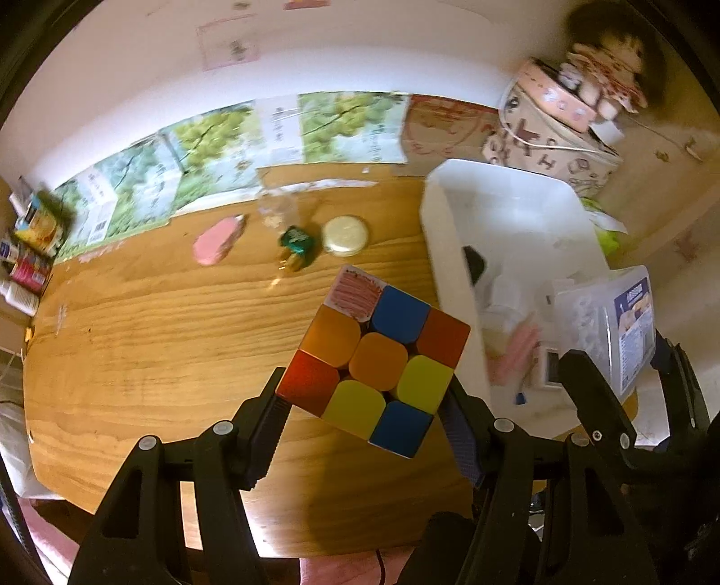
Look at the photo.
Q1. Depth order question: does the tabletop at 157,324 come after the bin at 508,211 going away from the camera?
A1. no

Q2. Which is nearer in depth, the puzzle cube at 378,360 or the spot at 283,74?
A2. Should be the puzzle cube at 378,360.

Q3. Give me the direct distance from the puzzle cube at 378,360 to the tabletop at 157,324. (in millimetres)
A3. About 317 mm apart.

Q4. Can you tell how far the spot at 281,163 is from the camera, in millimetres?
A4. Depth: 372 mm.

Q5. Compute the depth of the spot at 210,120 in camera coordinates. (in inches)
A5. Estimated at 11 in.

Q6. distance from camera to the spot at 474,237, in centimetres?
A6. It's roughly 35 cm from the lens.

